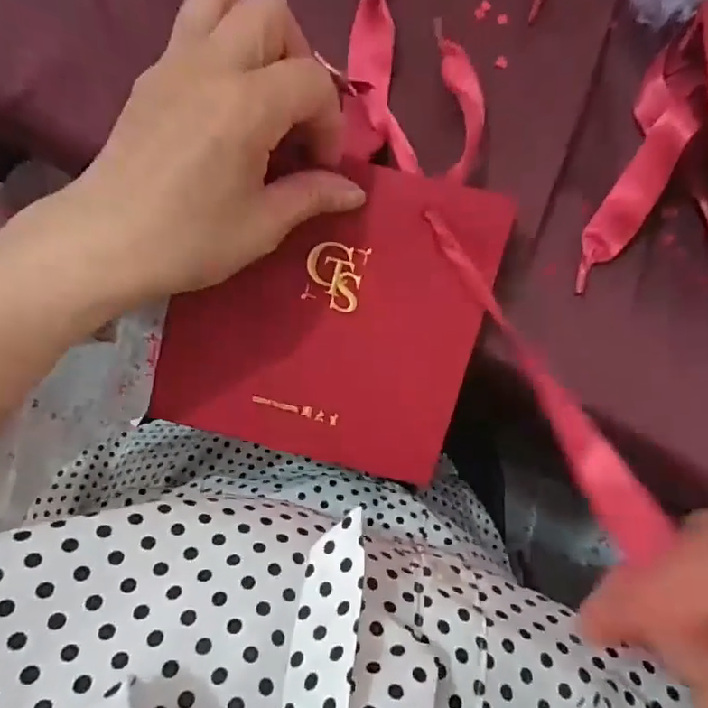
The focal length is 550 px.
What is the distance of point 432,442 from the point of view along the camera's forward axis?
0.850ft

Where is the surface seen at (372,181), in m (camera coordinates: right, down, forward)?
(0.008, -0.077, 0.245)

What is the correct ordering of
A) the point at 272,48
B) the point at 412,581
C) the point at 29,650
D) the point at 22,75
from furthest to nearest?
the point at 22,75 → the point at 272,48 → the point at 412,581 → the point at 29,650

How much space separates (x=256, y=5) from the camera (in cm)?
19.7

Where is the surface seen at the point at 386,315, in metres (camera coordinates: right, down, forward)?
(0.015, -0.018, 0.252)

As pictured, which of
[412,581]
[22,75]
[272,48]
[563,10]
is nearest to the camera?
[412,581]

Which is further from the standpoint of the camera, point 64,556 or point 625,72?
point 625,72

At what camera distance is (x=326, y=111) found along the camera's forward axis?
0.207 metres

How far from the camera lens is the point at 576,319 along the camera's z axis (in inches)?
10.57

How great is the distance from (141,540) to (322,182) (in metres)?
0.151

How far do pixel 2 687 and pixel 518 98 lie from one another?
0.966 feet

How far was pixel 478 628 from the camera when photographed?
0.544ft

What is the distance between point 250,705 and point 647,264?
254 mm

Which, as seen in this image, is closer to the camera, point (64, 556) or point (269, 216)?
point (64, 556)

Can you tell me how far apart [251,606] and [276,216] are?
138 mm

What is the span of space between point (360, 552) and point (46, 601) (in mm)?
82

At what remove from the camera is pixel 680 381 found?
275mm

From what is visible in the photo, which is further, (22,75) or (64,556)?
(22,75)

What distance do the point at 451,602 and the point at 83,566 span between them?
10.7cm

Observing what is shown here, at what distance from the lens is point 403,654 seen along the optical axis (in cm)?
14.7

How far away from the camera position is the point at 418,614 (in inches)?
6.55

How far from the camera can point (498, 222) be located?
0.232 m

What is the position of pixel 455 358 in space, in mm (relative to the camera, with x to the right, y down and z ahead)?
(46, 2, 250)
